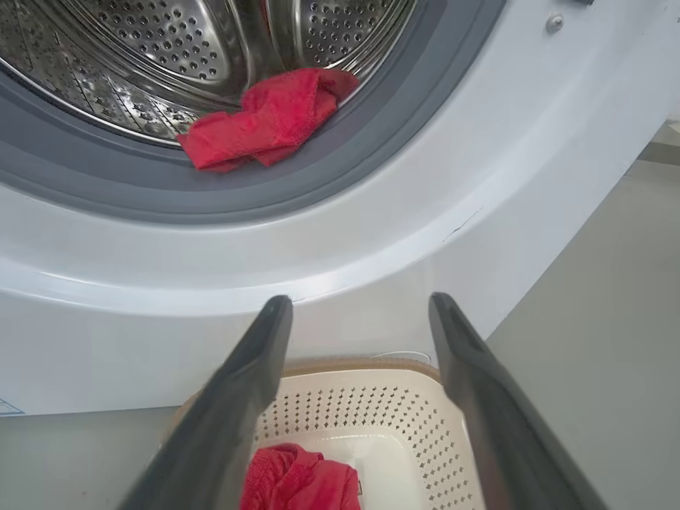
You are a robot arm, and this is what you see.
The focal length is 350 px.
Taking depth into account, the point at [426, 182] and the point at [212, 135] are 148 mm apart.
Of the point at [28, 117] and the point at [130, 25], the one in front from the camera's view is the point at [28, 117].
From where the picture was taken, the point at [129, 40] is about 477 mm away.
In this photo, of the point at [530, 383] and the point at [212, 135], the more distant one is the point at [530, 383].
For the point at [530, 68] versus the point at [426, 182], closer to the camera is the point at [530, 68].
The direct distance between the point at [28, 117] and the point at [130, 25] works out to 337 mm.
